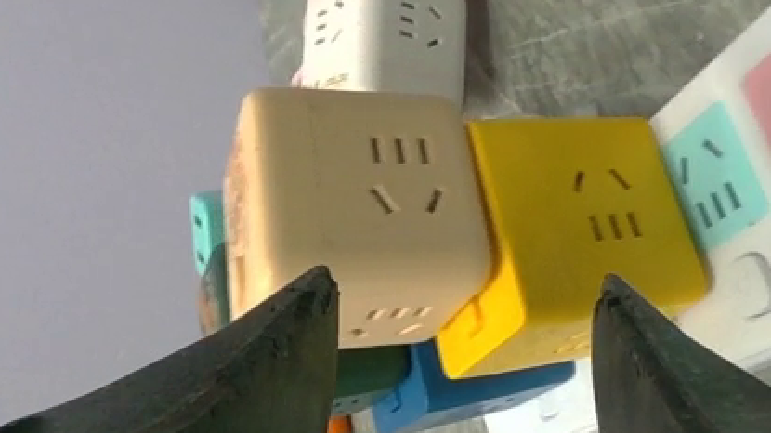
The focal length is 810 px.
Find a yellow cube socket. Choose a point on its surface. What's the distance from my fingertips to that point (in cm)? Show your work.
Where the fingertips would meet: at (464, 289), depth ~ 14.9 cm
Yellow cube socket: at (576, 227), depth ~ 21.4 cm
Ahead = object depth - fingertip depth = 21.4 - 14.9 = 6.5 cm
Right of the fingertips ~ 2.7 cm
Down from the fingertips ~ -0.9 cm
Straight-line distance = sqrt(ahead**2 + right**2 + down**2) = sqrt(6.5**2 + 2.7**2 + (-0.9)**2) = 7.1 cm
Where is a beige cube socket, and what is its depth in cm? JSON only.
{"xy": [355, 209], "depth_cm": 19.3}
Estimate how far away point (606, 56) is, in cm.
30.6
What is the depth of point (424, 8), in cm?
34.4
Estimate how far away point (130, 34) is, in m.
0.709
